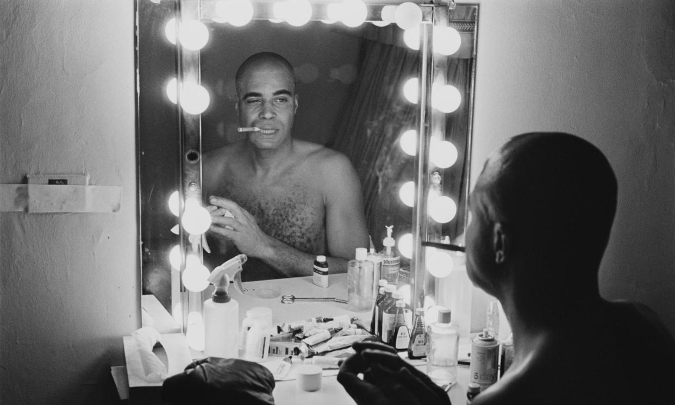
how far away is the white tissue from the camera in this shot
(in feet) Answer in JSON.

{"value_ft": 7.3}

Say the depth of the plastic spray bottle @ (223, 311). (in feet) Answer in JSON.

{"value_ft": 7.5}

Estimate how far from the lens the spray can is. (in feet) Answer in JSON.

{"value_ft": 7.2}

i need the depth for the small glass bottle @ (443, 349)
(in feet) Answer in JSON.

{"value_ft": 7.5}

What is the distance between the camera and the spray bottle nozzle? (in feet) Answer in JSON.

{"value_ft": 7.7}

distance from camera to the surface at (240, 73)? (in feet) Answer in JSON.

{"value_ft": 7.7}

nearer the camera? the dark bottle with label @ (418, 337) or the surface at (545, 281)
Answer in JSON.

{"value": "surface at (545, 281)"}

Need depth of the surface at (106, 149) from the camera. (in feet) Answer in JSON.

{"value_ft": 7.5}

